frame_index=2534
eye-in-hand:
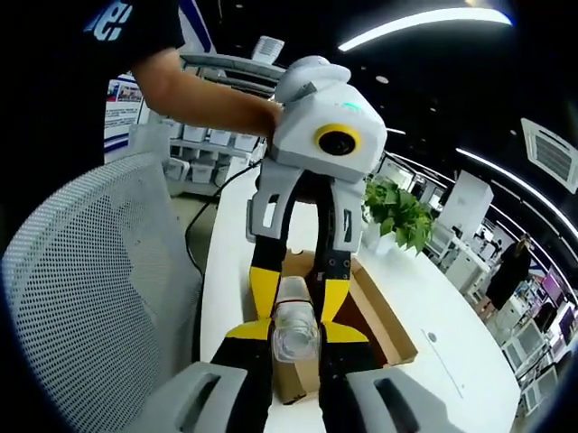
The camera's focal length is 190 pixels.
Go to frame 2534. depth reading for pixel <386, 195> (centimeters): 61.7
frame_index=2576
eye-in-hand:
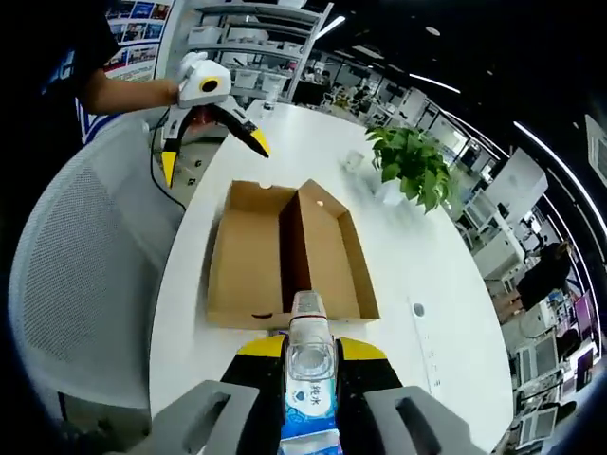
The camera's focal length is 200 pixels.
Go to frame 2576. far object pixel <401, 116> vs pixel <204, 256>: pixel <401, 116>
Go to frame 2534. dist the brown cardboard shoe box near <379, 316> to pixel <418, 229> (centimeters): 38.0
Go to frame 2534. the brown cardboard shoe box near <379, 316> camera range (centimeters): 41.2
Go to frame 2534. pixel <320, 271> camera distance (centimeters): 14.2
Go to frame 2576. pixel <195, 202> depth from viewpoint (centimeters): 44.3
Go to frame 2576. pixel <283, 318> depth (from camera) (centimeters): 27.2
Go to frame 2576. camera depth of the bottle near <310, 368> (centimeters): 9.6
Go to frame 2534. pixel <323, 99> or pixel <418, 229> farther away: pixel <418, 229>
